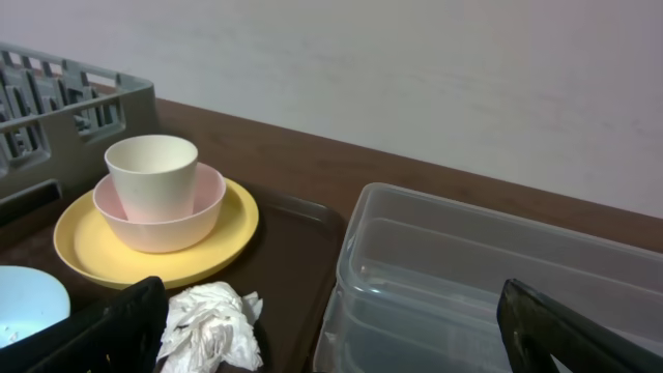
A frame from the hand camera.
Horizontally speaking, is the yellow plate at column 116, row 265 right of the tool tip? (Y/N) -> N
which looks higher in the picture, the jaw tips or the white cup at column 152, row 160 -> The white cup at column 152, row 160
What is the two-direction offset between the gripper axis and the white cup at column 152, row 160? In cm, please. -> 17.0 cm to the left / 4.0 cm down
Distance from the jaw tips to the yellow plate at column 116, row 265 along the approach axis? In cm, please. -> Roughly 16.5 cm
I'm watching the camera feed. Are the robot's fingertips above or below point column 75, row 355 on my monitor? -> Above
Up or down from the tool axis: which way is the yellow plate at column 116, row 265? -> Down
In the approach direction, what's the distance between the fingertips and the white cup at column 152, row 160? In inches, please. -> Roughly 9.0 in
